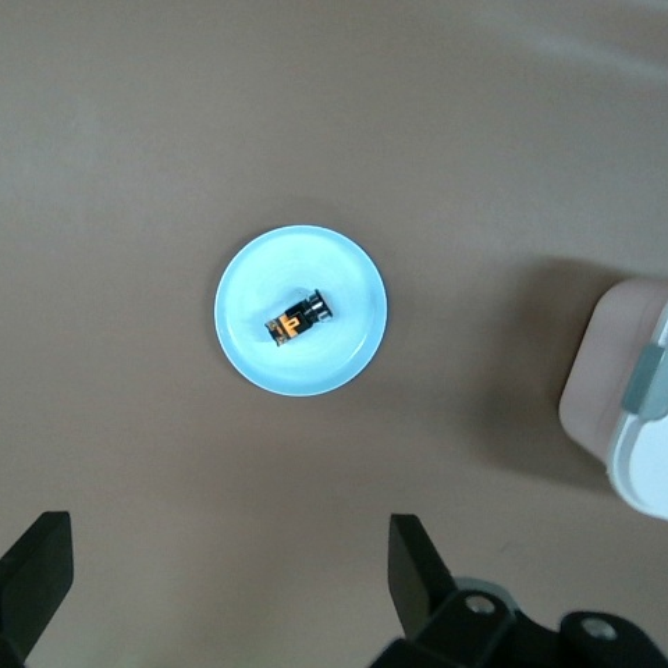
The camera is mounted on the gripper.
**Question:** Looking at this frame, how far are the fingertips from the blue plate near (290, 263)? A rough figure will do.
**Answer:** The fingertips are 446 millimetres from the blue plate.

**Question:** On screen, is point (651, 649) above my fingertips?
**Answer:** No.

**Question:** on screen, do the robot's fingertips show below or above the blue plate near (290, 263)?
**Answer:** The robot's fingertips appear below the blue plate near (290, 263) in the image.

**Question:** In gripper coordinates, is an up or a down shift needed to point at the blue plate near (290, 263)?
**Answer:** It's up.

